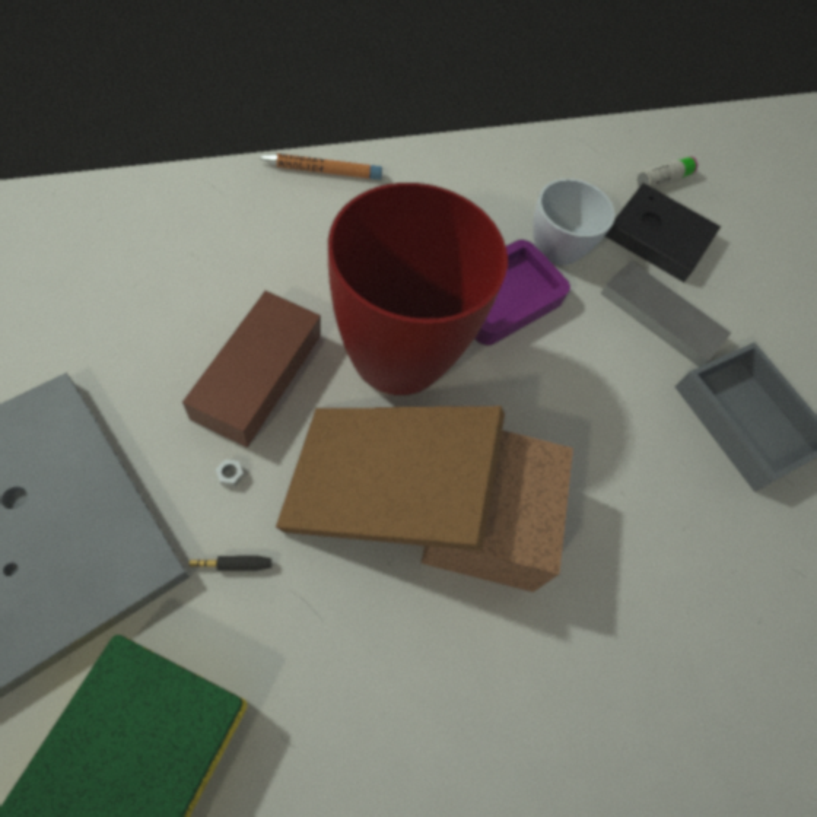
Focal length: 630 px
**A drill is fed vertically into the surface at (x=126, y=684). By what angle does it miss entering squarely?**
0 deg

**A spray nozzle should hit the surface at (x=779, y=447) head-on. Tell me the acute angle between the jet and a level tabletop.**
90 deg

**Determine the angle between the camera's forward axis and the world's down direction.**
28 deg

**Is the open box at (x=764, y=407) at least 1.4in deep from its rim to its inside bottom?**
no

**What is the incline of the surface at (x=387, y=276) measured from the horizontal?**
78 deg

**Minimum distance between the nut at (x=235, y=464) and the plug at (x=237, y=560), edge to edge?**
1.5in

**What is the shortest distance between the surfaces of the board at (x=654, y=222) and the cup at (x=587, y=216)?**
0.6in

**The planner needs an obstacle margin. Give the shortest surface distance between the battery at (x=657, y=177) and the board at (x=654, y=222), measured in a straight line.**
0.2in

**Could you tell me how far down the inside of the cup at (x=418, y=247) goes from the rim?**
3.7in

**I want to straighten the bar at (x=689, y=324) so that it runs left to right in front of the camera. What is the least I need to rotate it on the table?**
43 deg

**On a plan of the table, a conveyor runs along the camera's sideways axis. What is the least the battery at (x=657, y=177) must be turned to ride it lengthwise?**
27 deg

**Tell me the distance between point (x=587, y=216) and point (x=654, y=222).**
2.2in

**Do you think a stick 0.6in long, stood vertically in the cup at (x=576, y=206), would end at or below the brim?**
yes

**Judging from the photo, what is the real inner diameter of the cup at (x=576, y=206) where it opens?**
1.9in

